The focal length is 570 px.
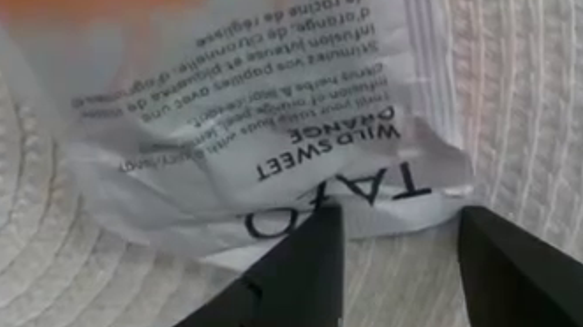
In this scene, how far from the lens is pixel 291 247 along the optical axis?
0.087 metres

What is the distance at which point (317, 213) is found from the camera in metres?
0.102

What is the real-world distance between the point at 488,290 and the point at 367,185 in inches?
1.23

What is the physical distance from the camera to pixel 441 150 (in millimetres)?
105

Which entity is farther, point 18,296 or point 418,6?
point 18,296

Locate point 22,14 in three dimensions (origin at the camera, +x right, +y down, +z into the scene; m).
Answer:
(-0.046, -0.026, 0.102)

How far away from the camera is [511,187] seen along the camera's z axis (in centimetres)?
10.7

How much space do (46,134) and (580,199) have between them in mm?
104

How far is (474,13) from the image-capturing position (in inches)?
3.81

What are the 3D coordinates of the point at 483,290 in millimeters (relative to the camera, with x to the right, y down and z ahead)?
(31, 20, 89)

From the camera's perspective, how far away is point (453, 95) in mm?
101

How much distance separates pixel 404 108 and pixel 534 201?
0.108 ft

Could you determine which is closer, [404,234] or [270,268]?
[270,268]

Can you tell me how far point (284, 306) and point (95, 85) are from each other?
59 millimetres

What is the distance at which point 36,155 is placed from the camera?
0.116 m

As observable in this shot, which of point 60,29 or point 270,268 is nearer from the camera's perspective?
point 270,268

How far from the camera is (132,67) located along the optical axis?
10.3cm
